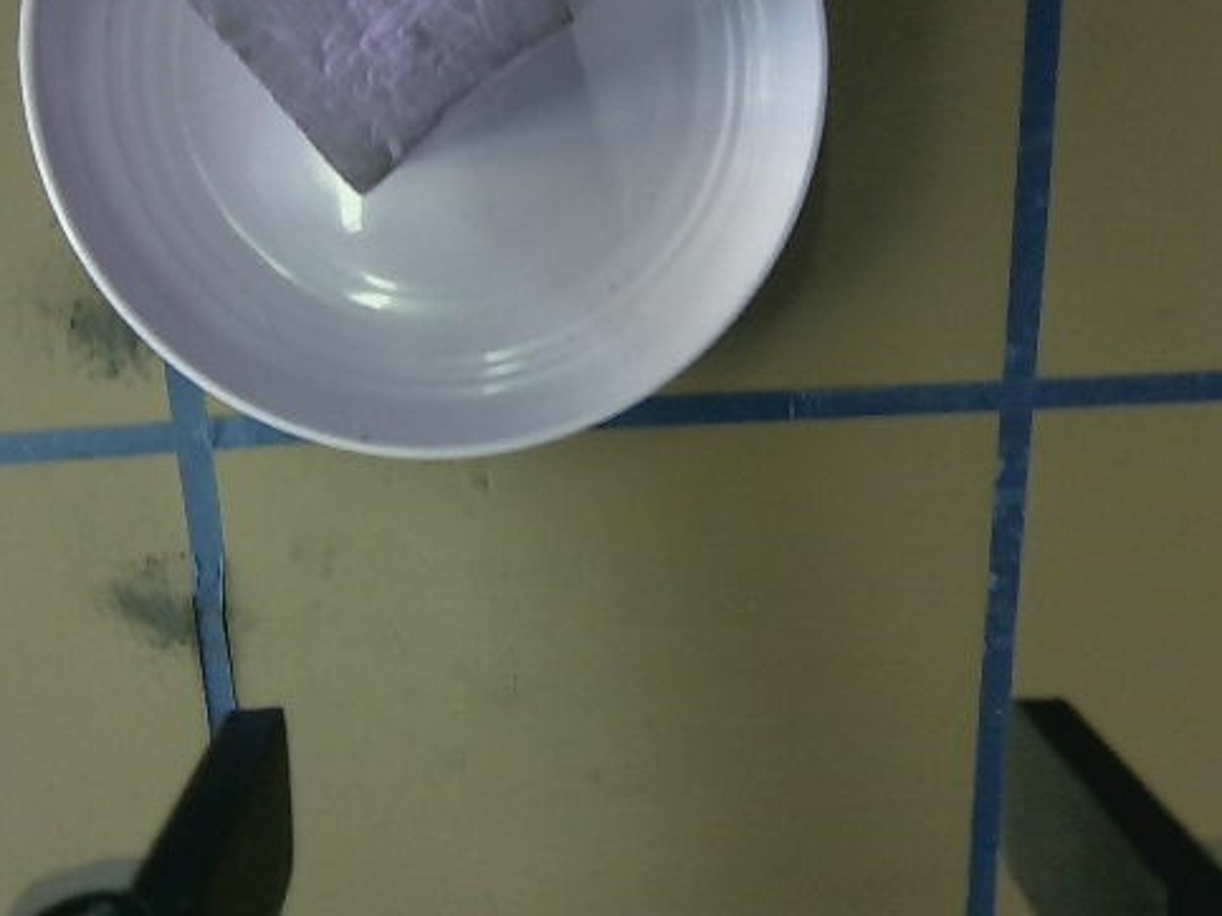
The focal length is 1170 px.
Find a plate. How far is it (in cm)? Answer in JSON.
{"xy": [593, 213], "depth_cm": 32.1}
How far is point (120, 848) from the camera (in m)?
0.369
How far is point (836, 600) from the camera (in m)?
0.355
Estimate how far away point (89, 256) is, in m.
0.294
